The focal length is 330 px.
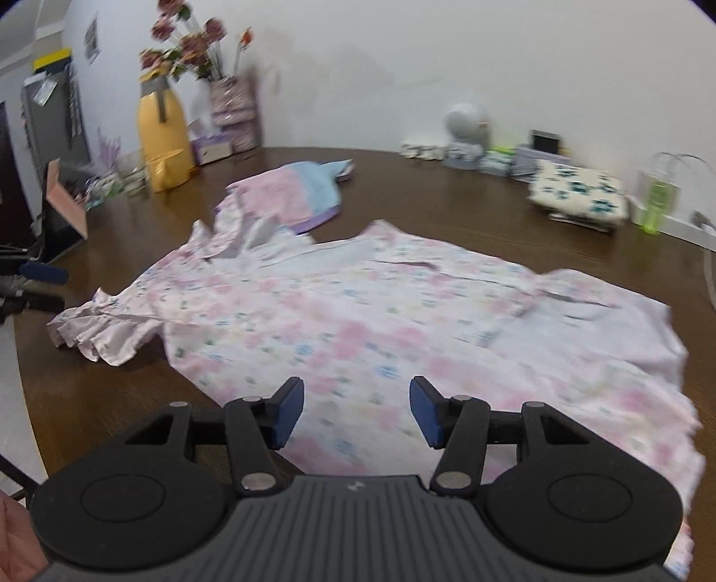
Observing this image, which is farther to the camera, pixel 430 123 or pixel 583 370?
pixel 430 123

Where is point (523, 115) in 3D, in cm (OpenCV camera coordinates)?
(31.9, -36.4, 51.8)

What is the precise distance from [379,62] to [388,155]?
0.230 metres

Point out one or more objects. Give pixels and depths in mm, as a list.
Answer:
- yellow jug [164,143]: 680 mm
- folded patterned cloth [577,193]: 360 mm
- ruffled sleeve [99,331]: 246 mm

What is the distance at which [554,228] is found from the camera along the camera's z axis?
0.376 m

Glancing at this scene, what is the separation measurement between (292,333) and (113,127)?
235.9 centimetres

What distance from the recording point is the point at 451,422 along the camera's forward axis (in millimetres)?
92

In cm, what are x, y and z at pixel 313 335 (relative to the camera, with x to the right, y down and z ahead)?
(-3.3, 2.4, 24.1)

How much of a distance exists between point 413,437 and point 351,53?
0.803m

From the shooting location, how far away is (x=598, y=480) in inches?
1.82

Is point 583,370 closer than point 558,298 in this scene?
Yes

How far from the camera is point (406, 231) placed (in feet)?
1.235

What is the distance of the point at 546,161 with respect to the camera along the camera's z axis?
438 mm

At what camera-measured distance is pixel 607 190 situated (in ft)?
1.149

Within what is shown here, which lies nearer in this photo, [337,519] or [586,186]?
[337,519]

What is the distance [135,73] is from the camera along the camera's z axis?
3.742 feet

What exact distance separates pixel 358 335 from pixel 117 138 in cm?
233.2

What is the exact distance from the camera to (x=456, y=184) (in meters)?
0.512
